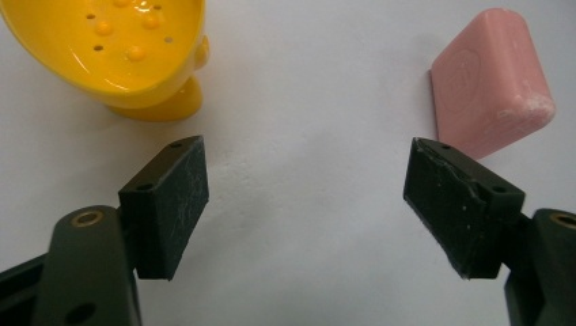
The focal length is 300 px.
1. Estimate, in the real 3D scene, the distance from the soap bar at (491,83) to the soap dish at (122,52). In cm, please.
around 18.2 centimetres
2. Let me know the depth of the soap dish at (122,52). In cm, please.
around 13.9 centimetres
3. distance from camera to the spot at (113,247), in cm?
around 6.2 centimetres
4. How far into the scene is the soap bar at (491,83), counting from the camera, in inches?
around 5.8 inches
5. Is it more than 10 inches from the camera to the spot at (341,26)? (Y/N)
N
